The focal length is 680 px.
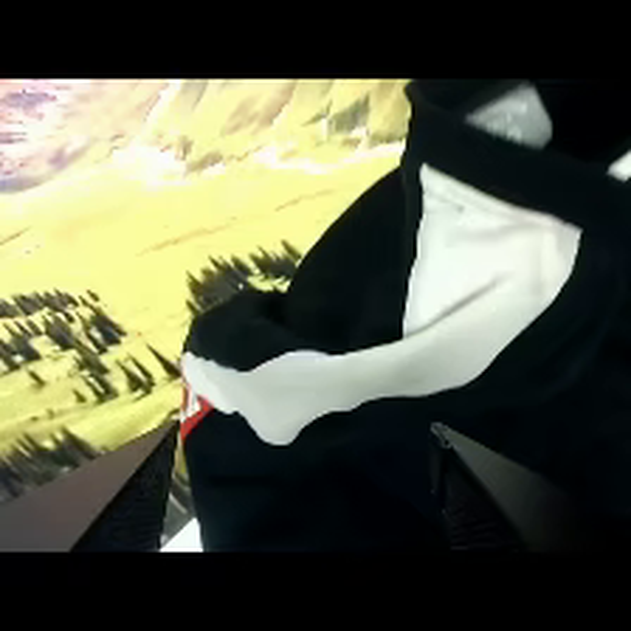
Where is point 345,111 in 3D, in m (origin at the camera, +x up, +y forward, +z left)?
(0.165, 0.515, -0.038)

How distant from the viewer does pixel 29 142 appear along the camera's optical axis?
1.577 ft

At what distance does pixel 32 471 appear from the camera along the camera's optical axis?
0.461m

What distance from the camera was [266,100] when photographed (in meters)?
0.508

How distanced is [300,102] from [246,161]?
6.3cm

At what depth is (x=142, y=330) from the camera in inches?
18.79

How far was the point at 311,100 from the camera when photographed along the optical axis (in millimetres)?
513

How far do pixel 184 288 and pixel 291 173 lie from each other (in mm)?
117

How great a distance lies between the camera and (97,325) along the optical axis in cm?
47.5

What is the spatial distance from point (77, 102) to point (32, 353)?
18.3 cm

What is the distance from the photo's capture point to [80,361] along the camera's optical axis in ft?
1.547

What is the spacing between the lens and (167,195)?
0.490 metres

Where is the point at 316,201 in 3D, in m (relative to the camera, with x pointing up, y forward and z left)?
(0.094, 0.502, -0.017)

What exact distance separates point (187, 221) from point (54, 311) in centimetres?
11.2

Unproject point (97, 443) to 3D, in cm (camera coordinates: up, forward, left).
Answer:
(-8.0, 46.7, 13.6)

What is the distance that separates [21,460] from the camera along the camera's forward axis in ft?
1.512

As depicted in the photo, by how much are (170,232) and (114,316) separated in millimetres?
72

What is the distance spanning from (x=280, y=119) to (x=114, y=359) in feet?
0.705
